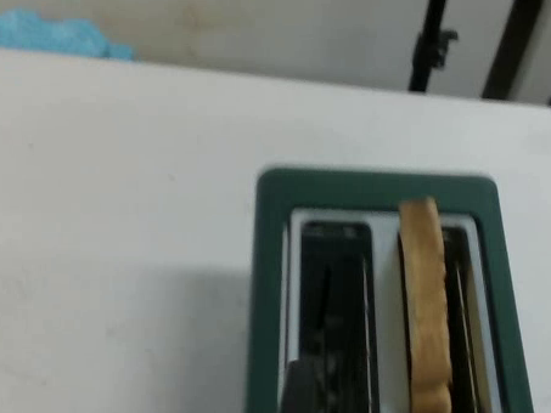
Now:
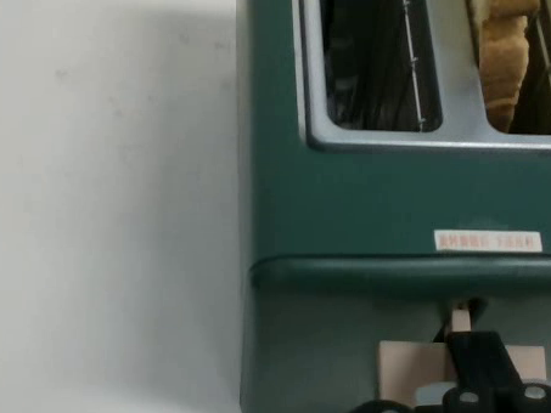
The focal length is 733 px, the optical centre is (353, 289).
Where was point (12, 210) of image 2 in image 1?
out of view
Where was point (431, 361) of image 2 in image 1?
out of view
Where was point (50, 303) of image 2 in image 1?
out of view
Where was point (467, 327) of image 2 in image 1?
out of view
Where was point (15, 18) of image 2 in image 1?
[76, 281]
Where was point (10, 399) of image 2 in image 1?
out of view
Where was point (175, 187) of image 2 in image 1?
out of view
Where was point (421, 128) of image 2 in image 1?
out of view
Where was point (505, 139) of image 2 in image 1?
out of view
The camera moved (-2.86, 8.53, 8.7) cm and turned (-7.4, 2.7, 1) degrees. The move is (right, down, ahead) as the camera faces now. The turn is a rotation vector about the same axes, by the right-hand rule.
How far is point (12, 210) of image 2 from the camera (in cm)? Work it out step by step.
In image 1: out of view, so can't triangulate
Depth by eye ≈ 37.3 cm
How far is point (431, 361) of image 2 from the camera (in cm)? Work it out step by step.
In image 1: out of view, so can't triangulate
Depth by eye ≈ 20.4 cm
